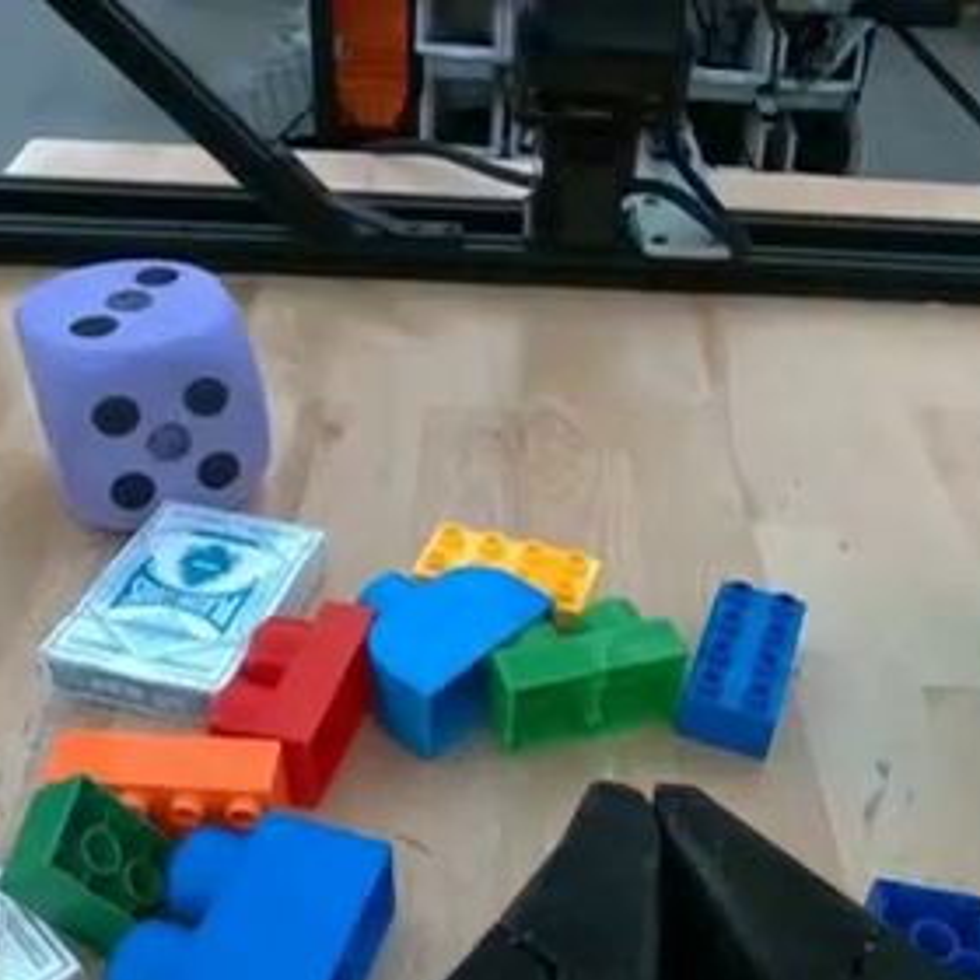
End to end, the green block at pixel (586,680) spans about 2.6 inches.
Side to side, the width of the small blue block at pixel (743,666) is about 1.2 inches.
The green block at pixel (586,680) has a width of 1.5 inches.
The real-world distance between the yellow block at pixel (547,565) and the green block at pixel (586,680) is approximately 2.5 inches.
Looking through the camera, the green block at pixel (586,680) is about 14.4 inches away.
